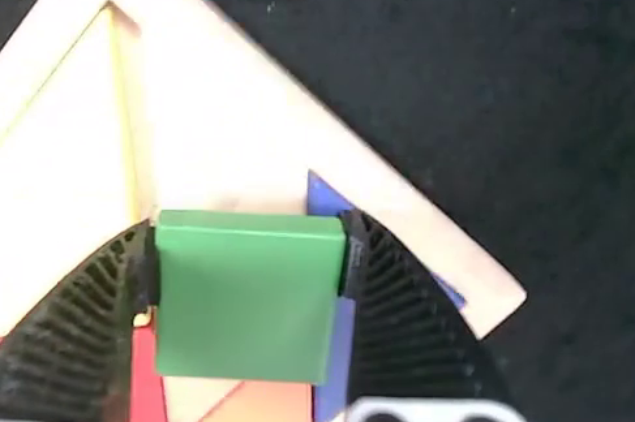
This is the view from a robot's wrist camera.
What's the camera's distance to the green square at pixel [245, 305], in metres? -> 0.13 m
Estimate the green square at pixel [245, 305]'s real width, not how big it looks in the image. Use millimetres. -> 37 mm
